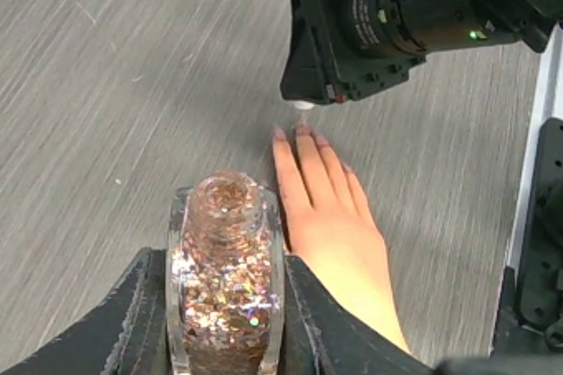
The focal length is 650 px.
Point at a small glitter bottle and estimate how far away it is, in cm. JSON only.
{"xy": [227, 246], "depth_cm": 11.2}
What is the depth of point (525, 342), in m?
0.458
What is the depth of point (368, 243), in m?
0.447
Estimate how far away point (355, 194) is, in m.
0.480
